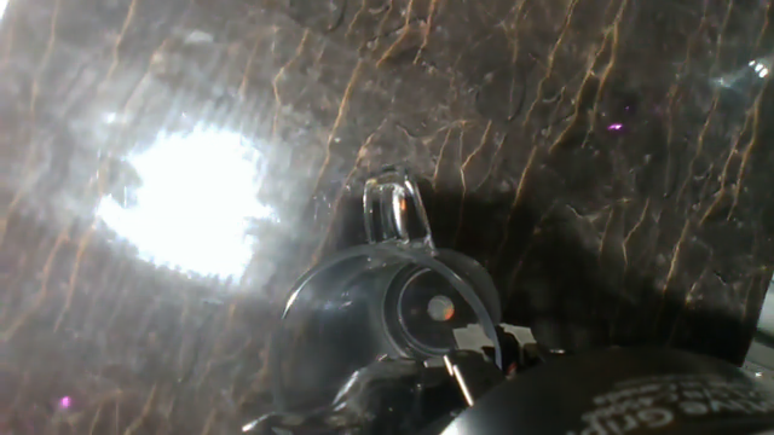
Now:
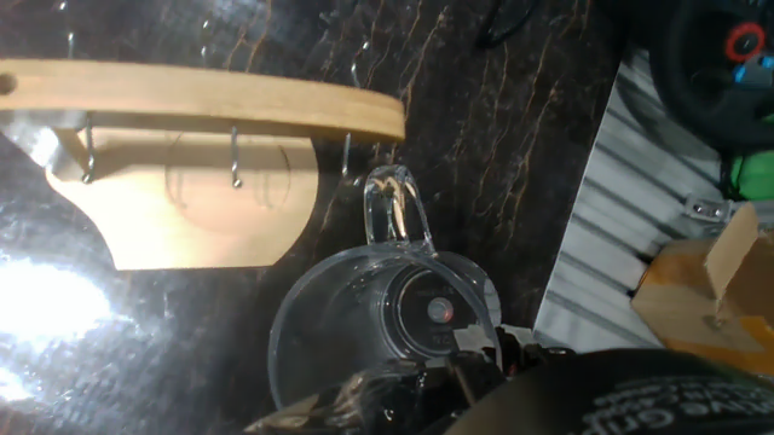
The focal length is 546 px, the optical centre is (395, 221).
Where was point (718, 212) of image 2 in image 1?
out of view
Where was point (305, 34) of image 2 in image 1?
out of view
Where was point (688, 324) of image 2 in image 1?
out of view
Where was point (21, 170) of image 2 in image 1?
out of view
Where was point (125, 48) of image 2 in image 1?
out of view
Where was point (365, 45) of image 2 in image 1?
out of view
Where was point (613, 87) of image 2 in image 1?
out of view
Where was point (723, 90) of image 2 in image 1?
out of view
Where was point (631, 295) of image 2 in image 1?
out of view
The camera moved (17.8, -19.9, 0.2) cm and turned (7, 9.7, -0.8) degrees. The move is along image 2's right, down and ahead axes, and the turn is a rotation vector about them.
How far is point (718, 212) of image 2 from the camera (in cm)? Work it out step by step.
Match in image 1: out of view, so can't triangulate
Depth by eye ≈ 65.6 cm
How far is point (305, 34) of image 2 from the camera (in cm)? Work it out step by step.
Match in image 1: out of view, so can't triangulate
Depth by eye ≈ 49.6 cm
